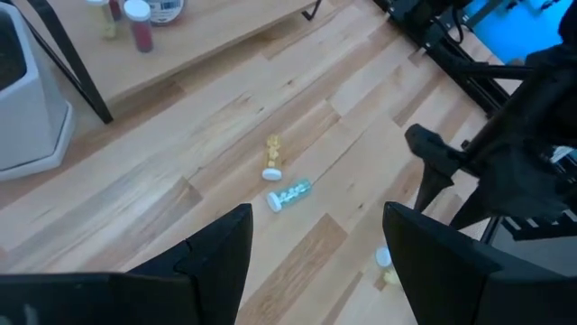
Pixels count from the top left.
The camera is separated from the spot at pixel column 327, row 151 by 47.0 centimetres.
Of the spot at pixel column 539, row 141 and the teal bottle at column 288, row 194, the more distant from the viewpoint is the teal bottle at column 288, row 194.
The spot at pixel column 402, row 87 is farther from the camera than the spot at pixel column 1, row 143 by 31.3 centimetres.
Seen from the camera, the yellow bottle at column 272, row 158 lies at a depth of 42.9 centimetres.
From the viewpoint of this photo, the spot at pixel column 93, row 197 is 34.4 centimetres away.
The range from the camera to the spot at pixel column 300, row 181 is 42.7 centimetres.
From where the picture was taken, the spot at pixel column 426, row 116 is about 56.8 centimetres away.
